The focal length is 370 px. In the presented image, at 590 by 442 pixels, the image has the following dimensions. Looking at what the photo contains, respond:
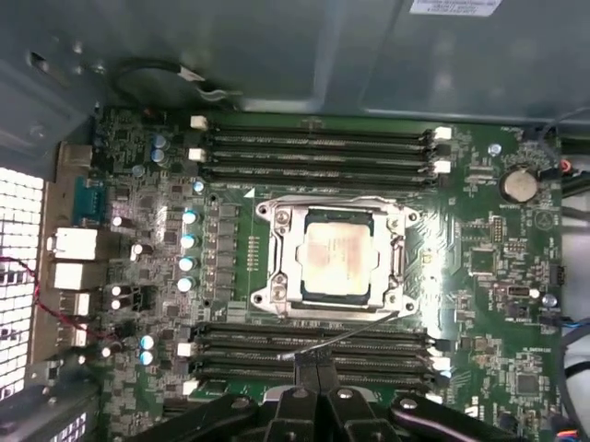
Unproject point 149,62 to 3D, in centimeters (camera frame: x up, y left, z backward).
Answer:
(8.0, 7.0, -17.8)

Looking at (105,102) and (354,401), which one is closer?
(354,401)

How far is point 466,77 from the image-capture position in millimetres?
181

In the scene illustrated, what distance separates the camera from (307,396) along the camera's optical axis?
10.8cm

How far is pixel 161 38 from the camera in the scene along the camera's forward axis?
0.163m

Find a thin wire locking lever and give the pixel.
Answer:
(349,332)

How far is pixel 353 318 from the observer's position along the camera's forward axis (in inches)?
8.83

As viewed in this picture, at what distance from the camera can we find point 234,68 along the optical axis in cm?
18.8

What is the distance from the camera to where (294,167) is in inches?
9.08

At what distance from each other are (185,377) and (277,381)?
5.4cm

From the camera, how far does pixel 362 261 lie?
0.221 meters

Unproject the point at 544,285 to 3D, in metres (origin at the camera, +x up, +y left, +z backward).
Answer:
(-0.038, -0.158, -0.227)

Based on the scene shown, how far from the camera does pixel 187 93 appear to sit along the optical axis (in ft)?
0.704

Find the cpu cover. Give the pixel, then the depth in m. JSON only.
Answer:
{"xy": [284, 261], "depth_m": 0.224}

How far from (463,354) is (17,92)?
0.877 ft

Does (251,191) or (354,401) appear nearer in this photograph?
(354,401)

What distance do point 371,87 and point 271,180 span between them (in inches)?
3.14

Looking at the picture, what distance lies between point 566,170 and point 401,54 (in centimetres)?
13.0

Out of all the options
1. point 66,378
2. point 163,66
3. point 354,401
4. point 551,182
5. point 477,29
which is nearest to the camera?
point 354,401
